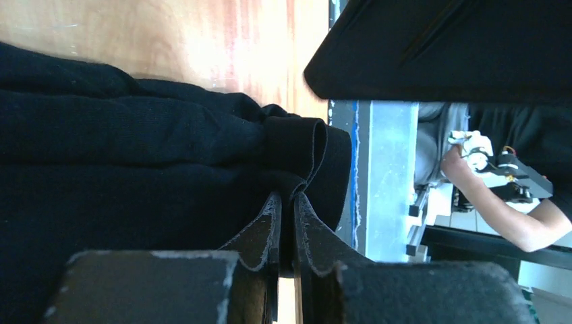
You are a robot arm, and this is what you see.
Estimate the camera's range to pixel (275, 187). Use inches.

5.2 inches

Tell me the distance from the viewpoint to pixel (319, 69). Use inches.

3.9 inches

How much distance separates the camera from pixel (361, 13)? Use inches.

3.3 inches

Any idea how far pixel (374, 66) is from pixel (363, 30)? Use inches.

0.4 inches

